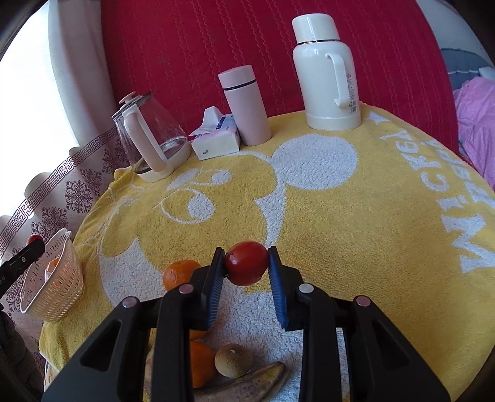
Operator: Any idea how wide the red tomato located at (246, 261) is? Reply in plain English.
Robot: Around 0.026 metres, I'd say.
Operator: How far is the small pale fruit located at (232, 357) from where the picture was taken? Reply in plain English.
Robot: Approximately 0.092 metres.
Operator: How far is the red tomato located at (246, 261) from where the picture was taken? Reply in plain English.
Robot: Somewhere near 0.104 metres.
Operator: If I'm looking through this camera, how far away is the yellow towel located at (375, 211)? Reply in plain English.
Robot: I'd estimate 0.166 metres.
